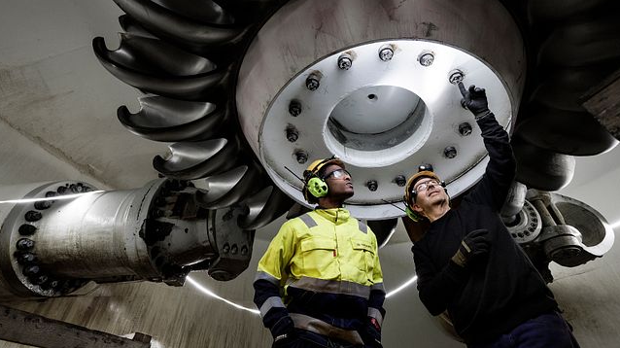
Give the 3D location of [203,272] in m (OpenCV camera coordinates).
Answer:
(-0.82, 0.76, 2.89)

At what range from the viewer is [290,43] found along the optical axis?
3.74 ft

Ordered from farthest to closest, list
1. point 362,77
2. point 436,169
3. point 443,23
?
point 436,169 > point 362,77 > point 443,23

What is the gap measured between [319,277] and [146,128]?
0.80 metres

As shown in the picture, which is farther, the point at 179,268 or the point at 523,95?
the point at 179,268

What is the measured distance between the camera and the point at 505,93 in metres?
1.40

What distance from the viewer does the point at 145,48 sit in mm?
1248

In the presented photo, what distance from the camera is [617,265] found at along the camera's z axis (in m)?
2.24

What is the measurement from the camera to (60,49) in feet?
6.69

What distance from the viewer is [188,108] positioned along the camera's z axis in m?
1.48

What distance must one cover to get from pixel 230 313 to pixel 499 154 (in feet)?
7.81

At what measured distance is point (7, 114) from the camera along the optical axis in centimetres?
209

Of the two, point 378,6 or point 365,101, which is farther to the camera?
point 365,101

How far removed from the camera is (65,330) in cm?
170

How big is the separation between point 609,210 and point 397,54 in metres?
2.23

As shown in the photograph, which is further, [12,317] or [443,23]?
[12,317]

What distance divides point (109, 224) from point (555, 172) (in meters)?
2.07

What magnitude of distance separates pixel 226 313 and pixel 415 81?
2.33 m

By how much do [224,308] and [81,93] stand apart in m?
1.78

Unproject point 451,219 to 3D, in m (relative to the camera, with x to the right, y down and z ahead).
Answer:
(0.54, 0.17, 1.39)

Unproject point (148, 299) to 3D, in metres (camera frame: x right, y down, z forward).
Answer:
(-1.07, 0.84, 2.50)

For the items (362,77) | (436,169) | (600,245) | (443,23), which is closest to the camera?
(443,23)

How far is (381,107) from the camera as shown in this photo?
164 centimetres
